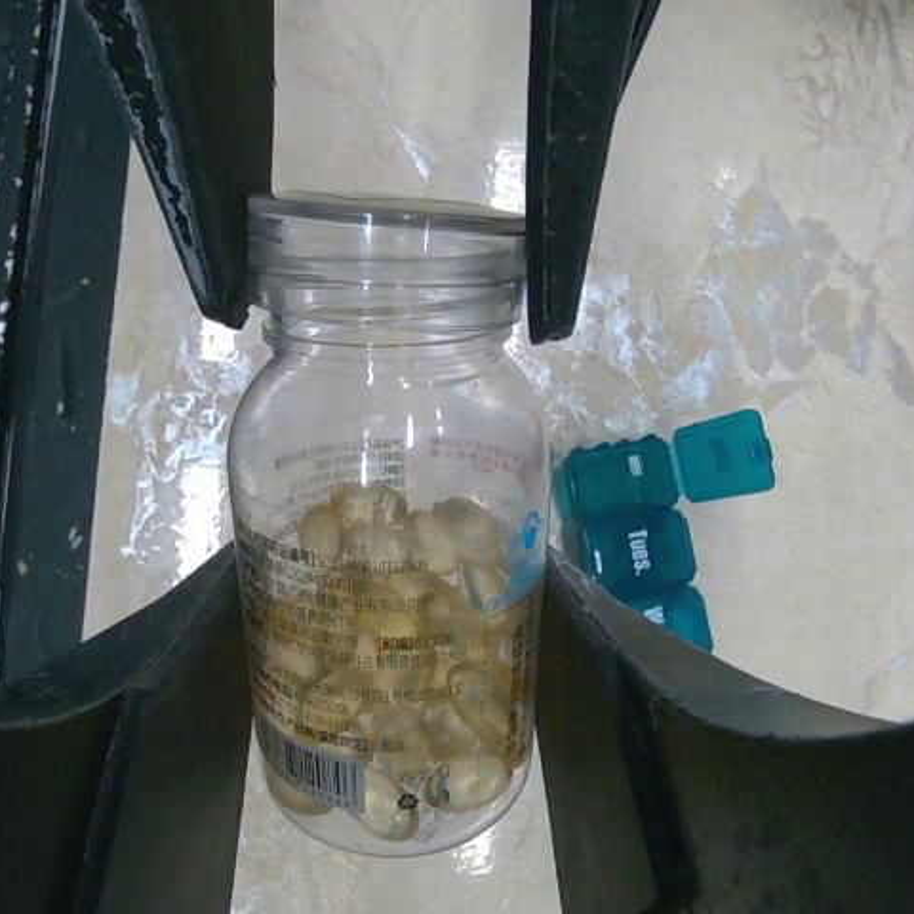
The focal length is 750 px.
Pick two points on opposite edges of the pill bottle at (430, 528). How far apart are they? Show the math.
Physical span ≈ 4.6 cm
Edges: (235, 519), (545, 534)
Span in pixels = √((545 - 235)² + (534 - 519)²) = 310 px
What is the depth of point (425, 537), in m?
0.102
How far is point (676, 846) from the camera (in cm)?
6.8
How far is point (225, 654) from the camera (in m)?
0.111
